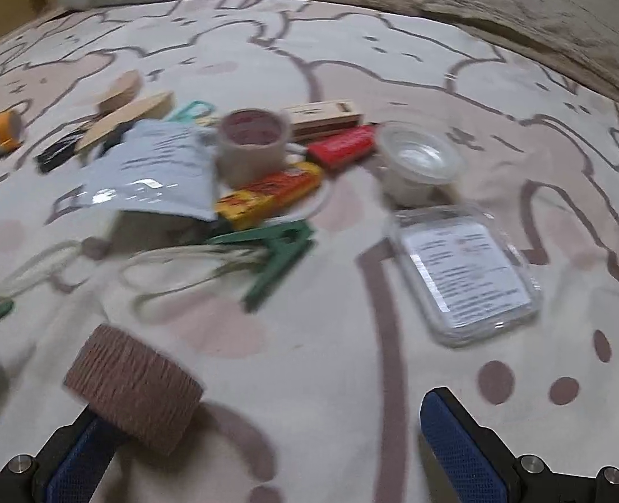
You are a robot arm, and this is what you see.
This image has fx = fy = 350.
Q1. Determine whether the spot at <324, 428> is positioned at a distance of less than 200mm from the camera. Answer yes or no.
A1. yes

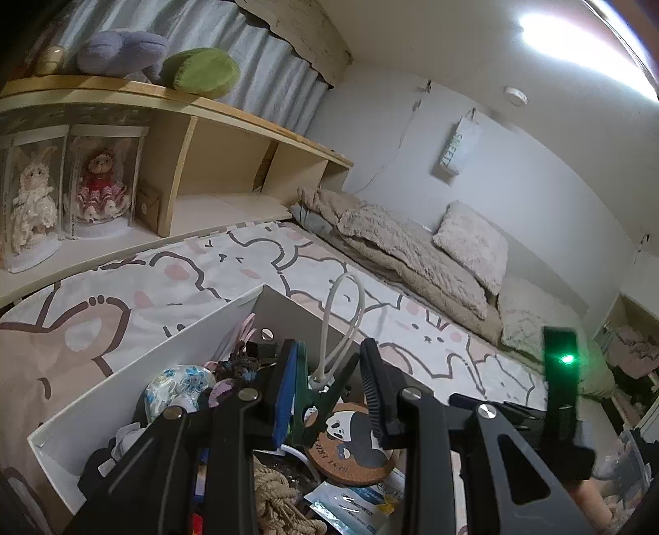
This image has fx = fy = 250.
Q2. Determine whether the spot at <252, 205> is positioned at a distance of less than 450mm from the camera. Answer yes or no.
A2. no

